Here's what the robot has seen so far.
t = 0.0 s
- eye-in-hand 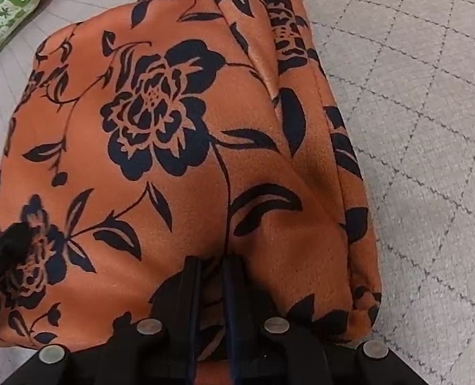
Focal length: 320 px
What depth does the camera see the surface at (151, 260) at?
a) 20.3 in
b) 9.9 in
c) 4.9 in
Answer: c
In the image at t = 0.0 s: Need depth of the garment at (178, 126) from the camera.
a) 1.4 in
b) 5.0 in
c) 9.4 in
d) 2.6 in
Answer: b
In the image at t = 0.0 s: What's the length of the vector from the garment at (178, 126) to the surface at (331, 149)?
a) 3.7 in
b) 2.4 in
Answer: b
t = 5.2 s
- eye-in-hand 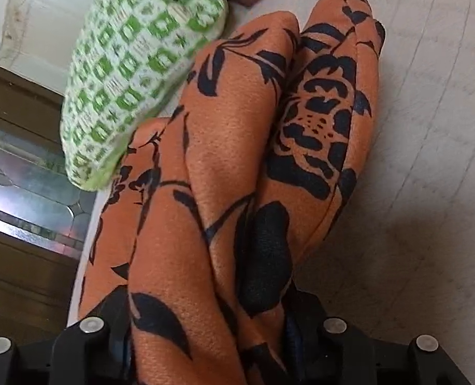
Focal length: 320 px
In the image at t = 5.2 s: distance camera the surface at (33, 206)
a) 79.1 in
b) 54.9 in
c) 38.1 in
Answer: c
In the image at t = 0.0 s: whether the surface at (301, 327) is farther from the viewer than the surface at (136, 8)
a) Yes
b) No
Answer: b
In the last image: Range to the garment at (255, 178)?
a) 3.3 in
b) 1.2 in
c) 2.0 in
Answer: a
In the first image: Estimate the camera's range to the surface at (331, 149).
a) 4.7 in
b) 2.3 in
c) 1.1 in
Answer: a
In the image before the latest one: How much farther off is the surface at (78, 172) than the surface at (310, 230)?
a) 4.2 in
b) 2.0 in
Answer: b
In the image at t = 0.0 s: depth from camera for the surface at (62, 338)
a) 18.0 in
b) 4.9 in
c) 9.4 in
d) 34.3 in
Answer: b
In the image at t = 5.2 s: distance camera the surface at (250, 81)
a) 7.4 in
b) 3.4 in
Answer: b
